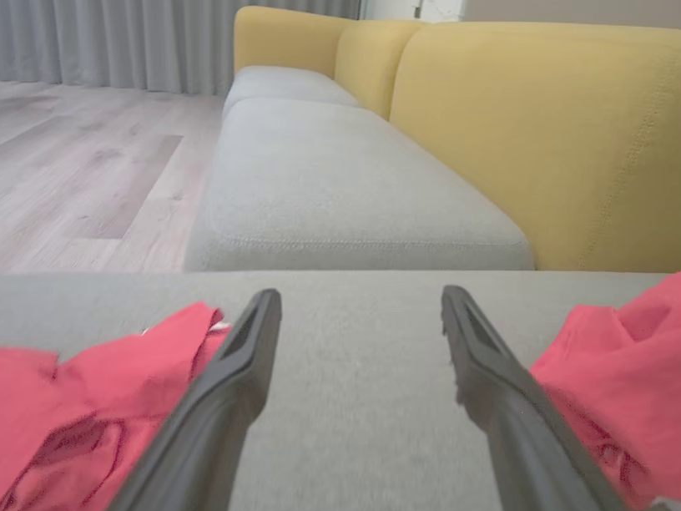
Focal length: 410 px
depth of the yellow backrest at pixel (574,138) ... 0.650 meters
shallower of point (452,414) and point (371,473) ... point (371,473)
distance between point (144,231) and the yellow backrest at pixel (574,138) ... 1.148 meters
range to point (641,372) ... 0.203 meters
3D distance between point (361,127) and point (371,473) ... 1.046 meters
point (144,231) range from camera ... 1.250 meters
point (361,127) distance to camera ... 1.153 meters
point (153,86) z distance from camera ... 3.342 meters
